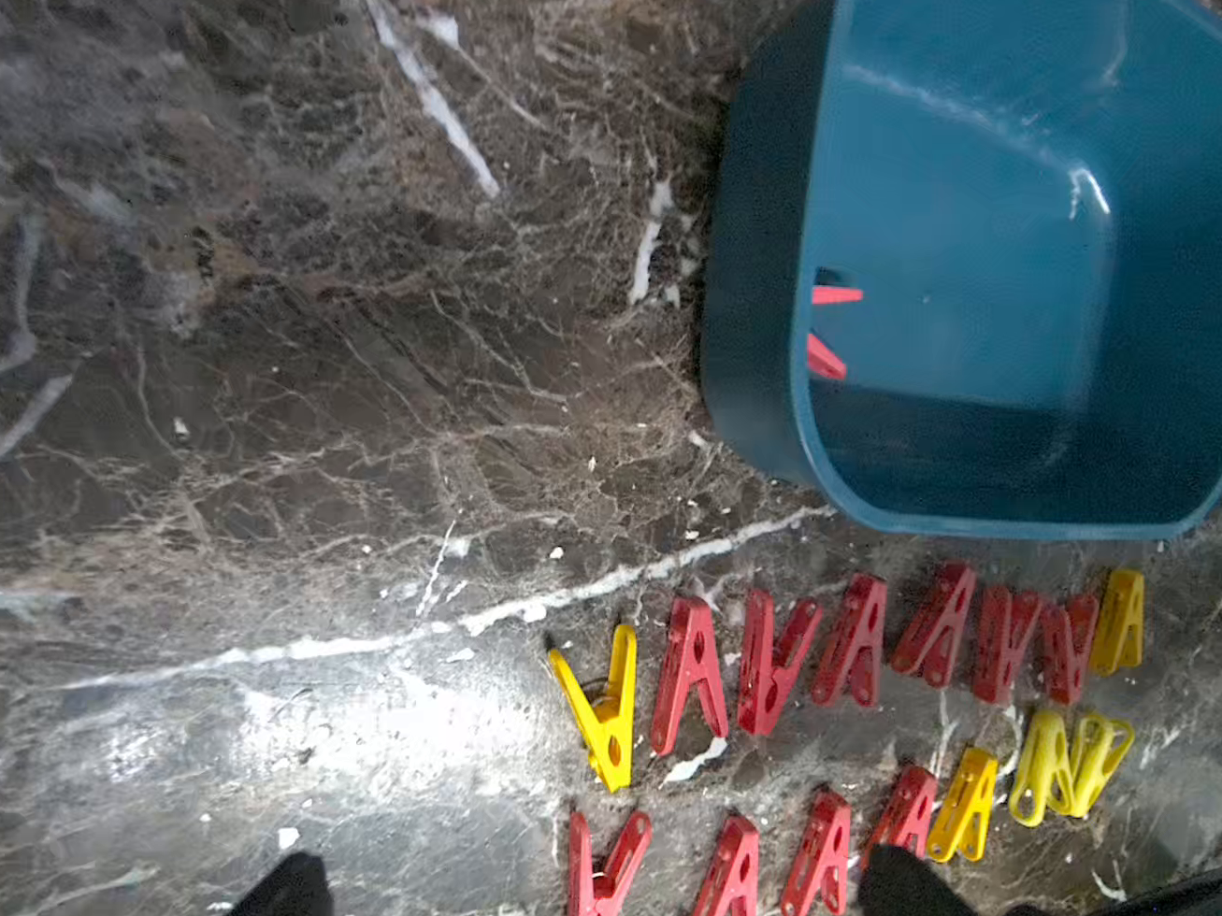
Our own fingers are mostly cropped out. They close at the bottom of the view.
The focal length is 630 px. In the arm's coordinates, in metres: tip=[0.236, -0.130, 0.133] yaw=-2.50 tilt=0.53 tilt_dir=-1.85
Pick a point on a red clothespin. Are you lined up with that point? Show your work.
Red clothespin: at (768, 678)
Where the gripper would land: (430, 631)
Error right in the picture ≈ 0.127 m
Error up in the picture ≈ -0.032 m
Picture right, in the arm's axes = (cos(yaw), sin(yaw)) = (cos(-2.50), sin(-2.50)) = (-0.801, -0.598)
Picture up, in the arm's axes = (-sin(yaw), cos(yaw)) = (0.598, -0.801)
Move = error right × picture right + error up × picture up = 0.127 × (-0.801, -0.598) + (-0.032) × (0.598, -0.801) = (-0.121, -0.050) m
Goal = tip + move = (0.236, -0.130) + (-0.121, -0.050) = (0.115, -0.180) m
Distance to move = √((-0.121)² + (-0.050)²) = 0.131 m
Lined up (within 0.02 m)? 0.131 ≥ 0.02, so no
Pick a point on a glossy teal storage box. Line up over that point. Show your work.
Glossy teal storage box: at (1017, 151)
Where the gripper would land: (430, 631)
Error right in the picture ≈ 0.252 m
Error up in the picture ≈ 0.167 m
Picture right, in the arm's axes = (cos(yaw), sin(yaw)) = (cos(-2.50), sin(-2.50)) = (-0.801, -0.598)
Picture up, in the arm's axes = (-sin(yaw), cos(yaw)) = (0.598, -0.801)
Move = error right × picture right + error up × picture up = 0.252 × (-0.801, -0.598) + 0.167 × (0.598, -0.801) = (-0.102, -0.284) m
Goal = tip + move = (0.236, -0.130) + (-0.102, -0.284) = (0.134, -0.414) m
Distance to move = √((-0.102)² + (-0.284)²) = 0.302 m
Lined up to begin with (within 0.02 m)? 0.302 ≥ 0.02, so no
